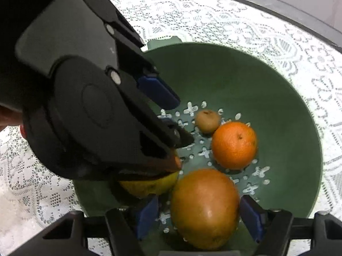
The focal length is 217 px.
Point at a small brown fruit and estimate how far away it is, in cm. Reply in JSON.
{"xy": [208, 121], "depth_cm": 22.6}
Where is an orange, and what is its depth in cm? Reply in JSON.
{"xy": [234, 145], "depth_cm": 20.0}
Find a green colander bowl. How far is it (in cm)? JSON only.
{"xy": [275, 104], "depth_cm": 19.7}
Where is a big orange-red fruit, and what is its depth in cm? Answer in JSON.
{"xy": [205, 208], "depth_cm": 12.7}
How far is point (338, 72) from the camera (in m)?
0.308
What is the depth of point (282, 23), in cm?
34.5
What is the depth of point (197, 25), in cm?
32.1
